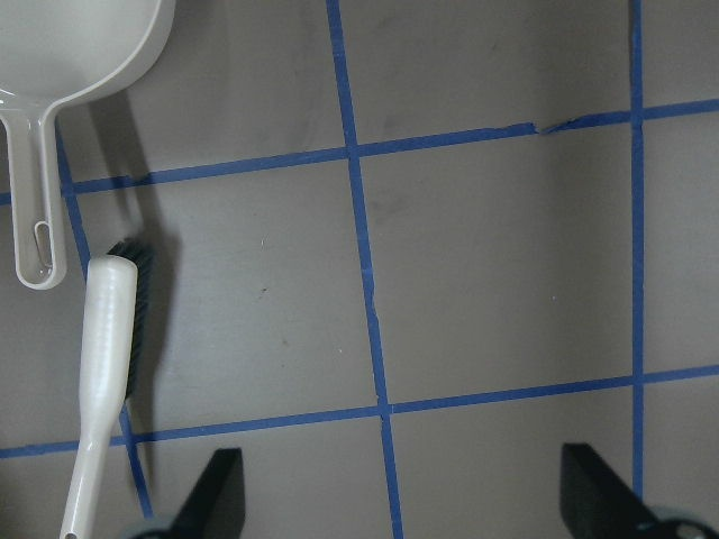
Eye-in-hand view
> What forward distance along the tool axis separates the fingertips from the brush handle seen at (x=108, y=320)?
~24.5 centimeters.
> Move the end effector until it points at the dustpan handle seen at (x=41, y=264) — how far in each direction, sideways and vertical?
Left 24.3 centimeters, then up 4.0 centimeters.
> What forward advance puts the fingertips level with the dustpan handle seen at (x=41, y=264)?
~21.4 centimeters.
> how much do we shift the wrist sideways to center the fingers on the brush handle seen at (x=108, y=320)
Left 21.2 centimeters.
